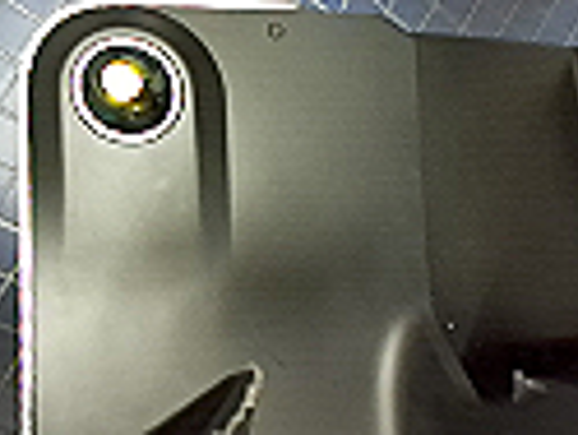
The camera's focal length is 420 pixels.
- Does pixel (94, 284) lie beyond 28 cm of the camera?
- No
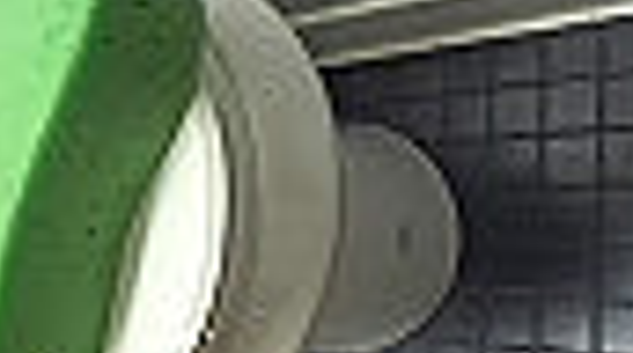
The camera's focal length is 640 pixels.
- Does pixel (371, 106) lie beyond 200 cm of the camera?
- No
